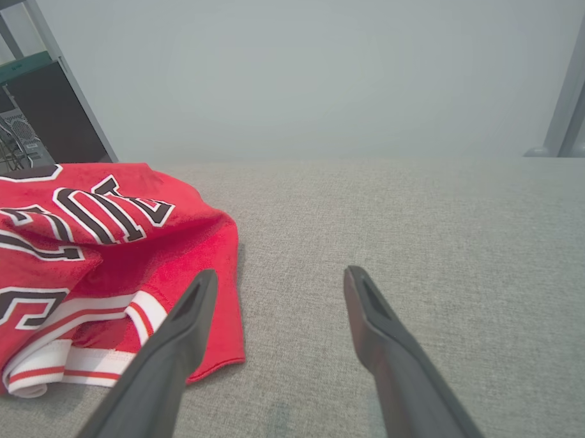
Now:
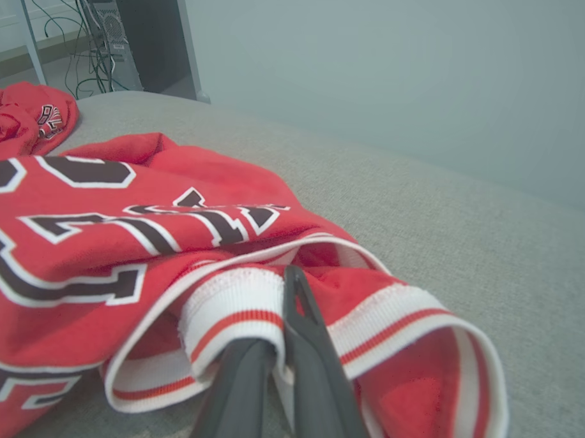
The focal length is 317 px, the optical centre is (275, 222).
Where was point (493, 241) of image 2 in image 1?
[329, 189]
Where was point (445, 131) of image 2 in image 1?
[321, 134]
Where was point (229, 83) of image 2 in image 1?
[143, 147]
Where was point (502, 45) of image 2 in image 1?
[332, 62]
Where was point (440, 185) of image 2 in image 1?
[298, 167]
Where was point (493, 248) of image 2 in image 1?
[329, 192]
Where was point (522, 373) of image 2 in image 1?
[341, 248]
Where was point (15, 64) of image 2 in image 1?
out of view
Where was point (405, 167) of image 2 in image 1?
[275, 163]
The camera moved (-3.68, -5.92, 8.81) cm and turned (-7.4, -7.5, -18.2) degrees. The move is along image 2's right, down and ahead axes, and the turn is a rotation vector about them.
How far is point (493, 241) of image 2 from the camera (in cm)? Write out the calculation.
In image 1: (329, 189)
Lens distortion: small
With the camera's turn undone = (329, 189) rotated by (7.4, 7.5, 18.2) degrees = (389, 172)
Disparity in x = 389 - 493 = -104 px
Pixels from centre = 389 - 275 = 114 px
Depth = (focal length * move right - pixels from centre * move ahead) / disparity = (317 * (-3.68) - 114 * 8.81) / (-104) = (-1166.56 - 1004.34) / (-104) = -2170.9 / (-104) = 20.9 cm
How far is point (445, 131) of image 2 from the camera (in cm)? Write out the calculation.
In image 1: (321, 134)
Lens distortion: small
With the camera's turn undone = (321, 134) rotated by (7.4, 7.5, 18.2) degrees = (401, 112)
Disparity in x = 401 - 445 = -44 px
Pixels from centre = 401 - 275 = 126 px
Depth = (focal length * move right - pixels from centre * move ahead) / disparity = (317 * (-3.68) - 126 * 8.81) / (-44) = (-1166.56 - 1110.06) / (-44) = -2276.62 / (-44) = 51.7 cm
